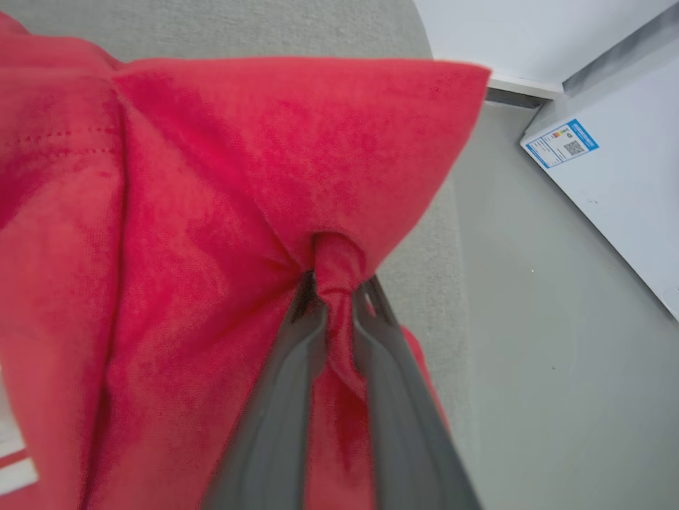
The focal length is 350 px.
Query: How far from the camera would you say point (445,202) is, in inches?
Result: ~8.0 inches
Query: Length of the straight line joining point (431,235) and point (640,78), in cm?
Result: ~56.0 centimetres
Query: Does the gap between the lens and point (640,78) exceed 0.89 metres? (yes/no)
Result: No
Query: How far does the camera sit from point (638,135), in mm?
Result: ~554 millimetres
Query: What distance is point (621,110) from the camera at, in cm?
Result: ~54.4 centimetres
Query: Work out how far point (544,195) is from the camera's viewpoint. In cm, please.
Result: ~68.2 centimetres
